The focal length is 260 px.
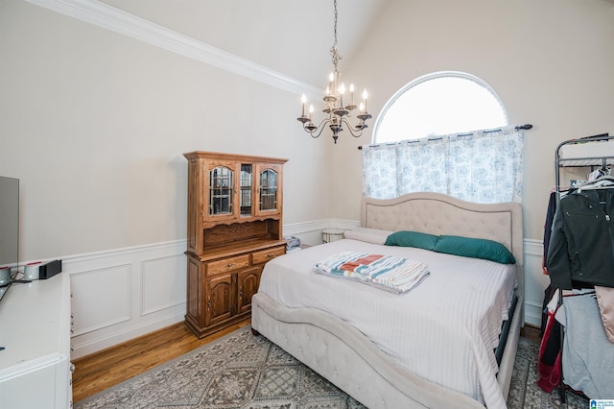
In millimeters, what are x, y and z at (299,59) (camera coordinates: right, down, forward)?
(-100, -2024, 3686)

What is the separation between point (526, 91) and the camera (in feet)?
9.14

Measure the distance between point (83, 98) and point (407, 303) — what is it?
3.02 metres

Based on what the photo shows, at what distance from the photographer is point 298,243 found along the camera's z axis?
12.5 feet

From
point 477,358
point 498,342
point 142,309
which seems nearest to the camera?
point 477,358

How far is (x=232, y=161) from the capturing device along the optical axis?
2820 millimetres

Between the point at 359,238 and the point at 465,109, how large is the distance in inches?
81.9

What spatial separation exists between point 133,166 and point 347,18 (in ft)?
10.6

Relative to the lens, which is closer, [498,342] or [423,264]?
[498,342]

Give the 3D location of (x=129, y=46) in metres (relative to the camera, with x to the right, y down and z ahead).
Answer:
(-1.66, -1.48, 2.49)

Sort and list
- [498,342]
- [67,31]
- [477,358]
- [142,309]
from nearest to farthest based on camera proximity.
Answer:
[477,358], [498,342], [67,31], [142,309]

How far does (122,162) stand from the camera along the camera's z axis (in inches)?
97.0

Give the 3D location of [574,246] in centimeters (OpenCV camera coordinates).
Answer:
(178, 28, 176)

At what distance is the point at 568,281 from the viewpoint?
176cm

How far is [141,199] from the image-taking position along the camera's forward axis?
2.58 metres

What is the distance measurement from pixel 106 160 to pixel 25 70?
0.80 meters

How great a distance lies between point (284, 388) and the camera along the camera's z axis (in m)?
1.95

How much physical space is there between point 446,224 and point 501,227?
1.79 ft

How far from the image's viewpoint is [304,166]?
423 cm

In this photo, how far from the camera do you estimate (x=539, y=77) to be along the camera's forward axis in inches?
106

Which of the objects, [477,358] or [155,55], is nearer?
[477,358]

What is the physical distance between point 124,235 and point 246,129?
5.96ft

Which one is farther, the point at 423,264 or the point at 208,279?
the point at 208,279
